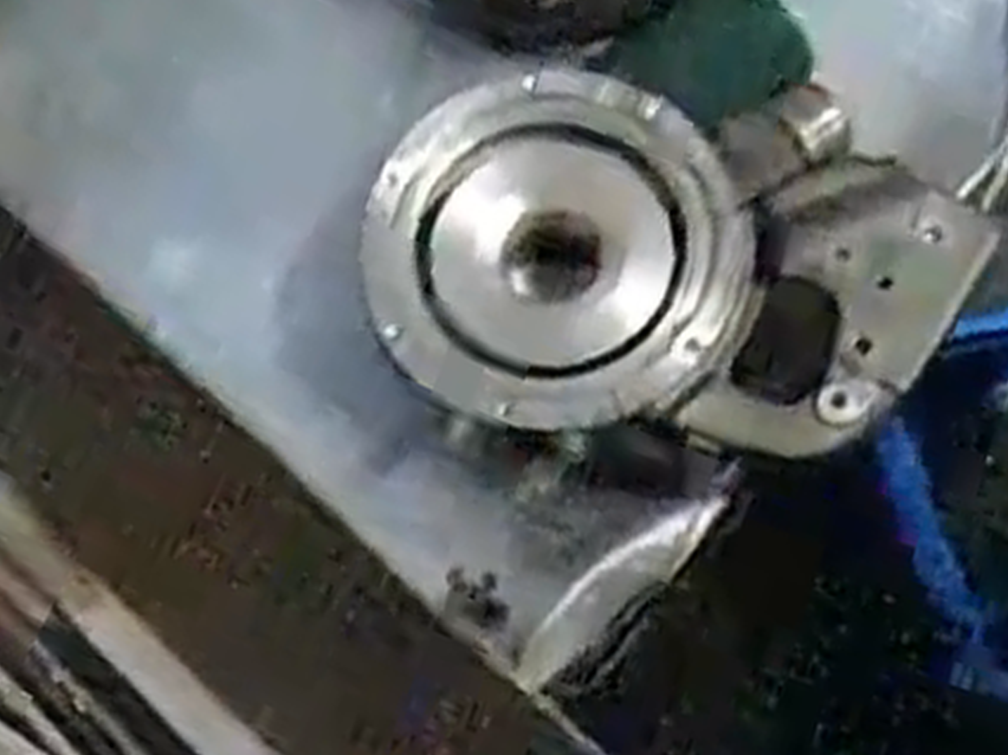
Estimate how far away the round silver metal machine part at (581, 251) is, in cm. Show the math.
Opposite edges: (358, 251), (755, 248)
Physical size ≈ 14.0 cm
Size in the image = √((755 − 358)² + (251 − 248)²) = 397 px
Focal length ≈ 1650 px
Distance from the camera = focal length × physical size / size in the image = 1650 × 14.0 / 397 = 58.2 cm
